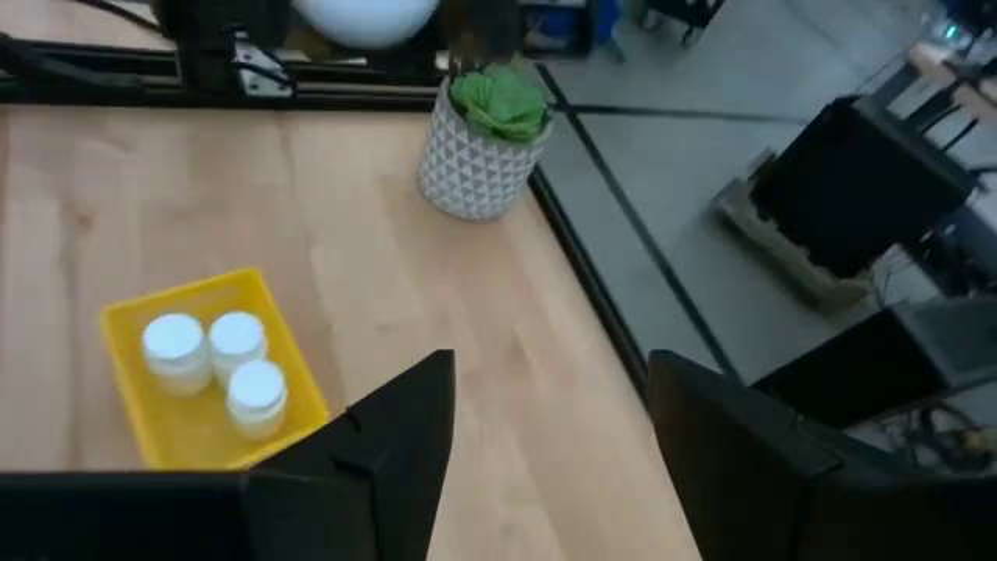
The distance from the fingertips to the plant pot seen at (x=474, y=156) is 44.5 cm.
